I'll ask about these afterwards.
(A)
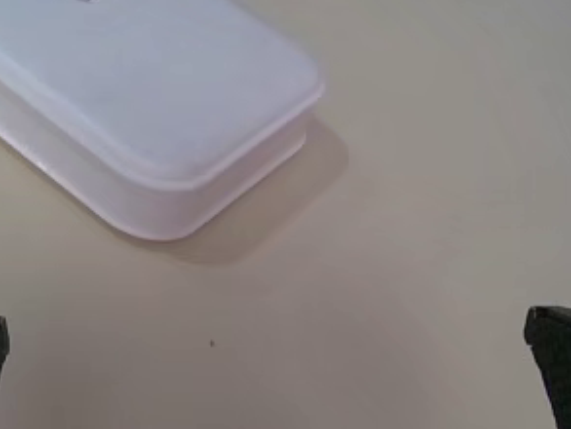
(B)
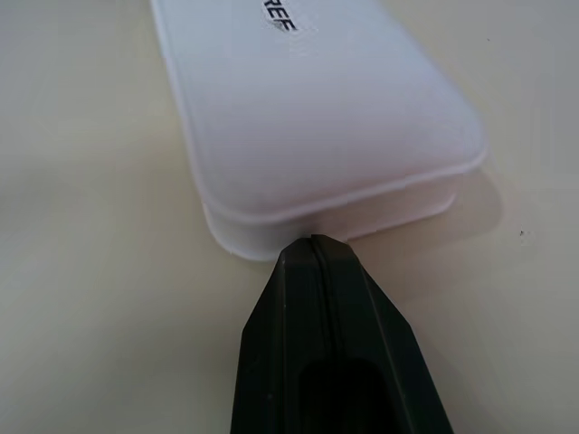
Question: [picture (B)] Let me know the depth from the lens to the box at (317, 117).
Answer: Maybe 93 mm.

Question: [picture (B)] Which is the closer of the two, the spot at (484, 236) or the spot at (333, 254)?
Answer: That would be the spot at (333, 254).

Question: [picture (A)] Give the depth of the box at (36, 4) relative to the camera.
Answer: Approximately 207 mm.

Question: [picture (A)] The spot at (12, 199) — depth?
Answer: Close to 195 mm.

